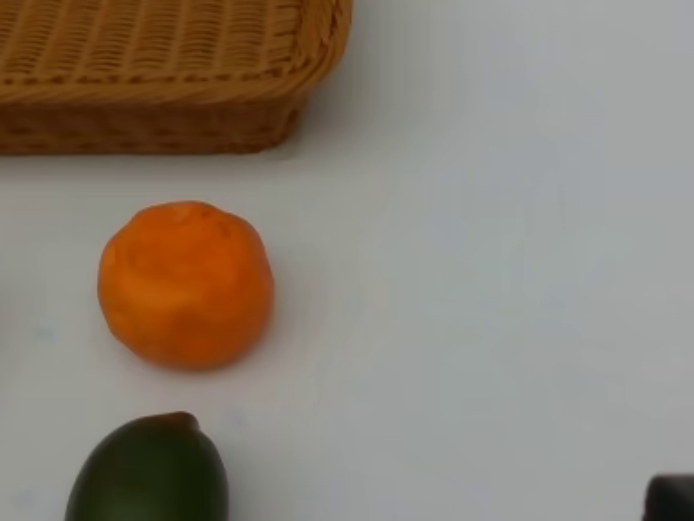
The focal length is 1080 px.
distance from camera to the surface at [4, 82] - 0.496 meters
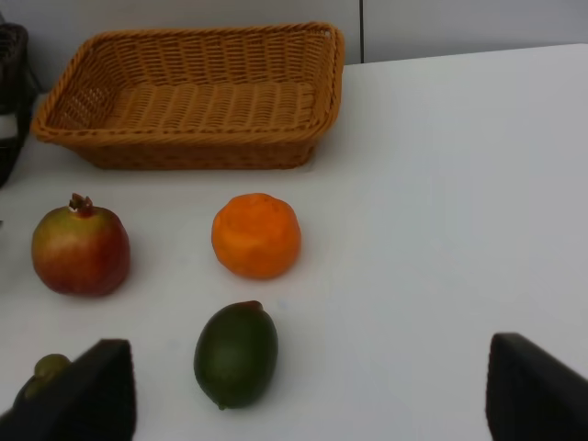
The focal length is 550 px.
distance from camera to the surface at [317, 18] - 0.672 meters
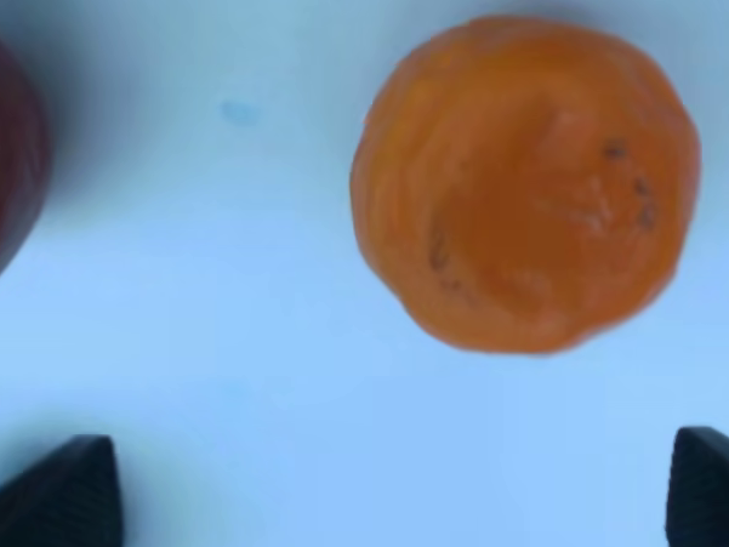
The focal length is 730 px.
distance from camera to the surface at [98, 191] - 0.209 meters
